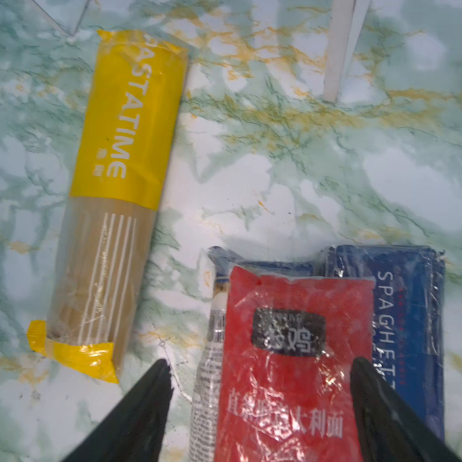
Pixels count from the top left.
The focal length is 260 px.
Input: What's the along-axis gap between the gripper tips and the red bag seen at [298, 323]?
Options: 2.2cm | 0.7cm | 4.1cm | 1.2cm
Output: 4.1cm
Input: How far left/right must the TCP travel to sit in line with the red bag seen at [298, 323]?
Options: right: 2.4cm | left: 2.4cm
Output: right: 2.4cm
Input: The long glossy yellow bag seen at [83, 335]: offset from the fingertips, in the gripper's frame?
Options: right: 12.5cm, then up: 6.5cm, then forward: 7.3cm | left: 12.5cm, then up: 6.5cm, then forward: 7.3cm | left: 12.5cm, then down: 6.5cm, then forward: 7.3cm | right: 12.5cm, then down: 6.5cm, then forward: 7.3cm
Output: left: 12.5cm, then down: 6.5cm, then forward: 7.3cm
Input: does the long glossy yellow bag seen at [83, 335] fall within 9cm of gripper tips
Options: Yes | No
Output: No
